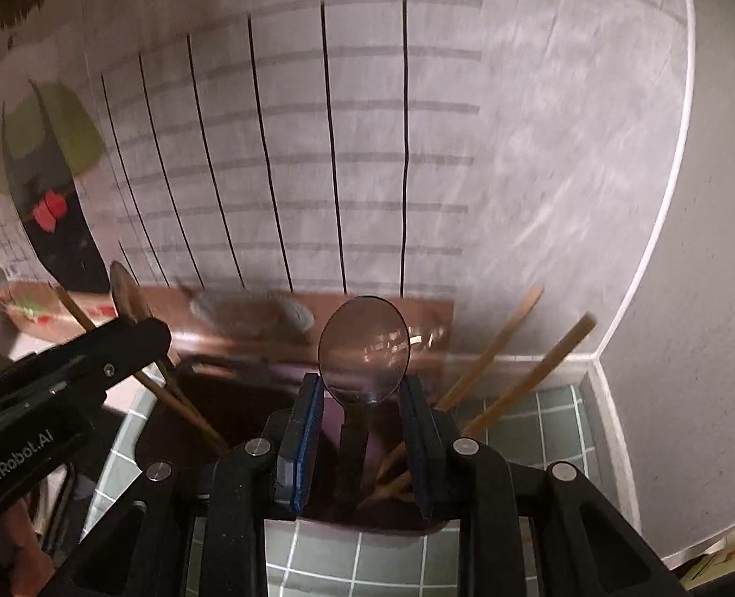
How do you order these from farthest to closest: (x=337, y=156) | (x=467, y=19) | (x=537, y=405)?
(x=537, y=405)
(x=337, y=156)
(x=467, y=19)

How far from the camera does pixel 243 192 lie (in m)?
0.196

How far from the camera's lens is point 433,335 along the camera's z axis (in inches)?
10.10

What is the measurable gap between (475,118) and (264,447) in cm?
17.5

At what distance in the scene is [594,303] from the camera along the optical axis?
219 millimetres

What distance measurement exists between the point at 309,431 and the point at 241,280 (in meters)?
0.183

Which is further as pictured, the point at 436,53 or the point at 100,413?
the point at 100,413

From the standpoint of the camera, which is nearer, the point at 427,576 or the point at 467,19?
the point at 467,19

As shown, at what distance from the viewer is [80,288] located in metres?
0.283

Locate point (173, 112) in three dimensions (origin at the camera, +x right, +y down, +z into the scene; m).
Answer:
(-0.122, -0.117, 0.160)

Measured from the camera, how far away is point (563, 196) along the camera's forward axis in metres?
0.171

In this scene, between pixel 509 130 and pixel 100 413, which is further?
pixel 100 413

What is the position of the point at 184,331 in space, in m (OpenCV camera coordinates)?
(-0.181, 0.033, 0.294)

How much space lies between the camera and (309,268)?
0.757ft

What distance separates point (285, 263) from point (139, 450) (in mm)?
164

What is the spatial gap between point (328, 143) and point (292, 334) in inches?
6.36

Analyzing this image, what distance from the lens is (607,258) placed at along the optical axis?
0.630 feet

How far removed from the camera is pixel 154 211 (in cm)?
21.0

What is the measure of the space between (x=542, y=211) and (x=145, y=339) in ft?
0.735

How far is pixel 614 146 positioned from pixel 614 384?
0.626ft

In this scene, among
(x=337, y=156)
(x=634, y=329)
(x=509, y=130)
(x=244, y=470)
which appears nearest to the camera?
(x=244, y=470)

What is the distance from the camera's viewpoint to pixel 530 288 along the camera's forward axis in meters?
0.219

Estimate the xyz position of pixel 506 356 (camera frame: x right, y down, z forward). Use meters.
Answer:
(0.120, 0.050, 0.266)
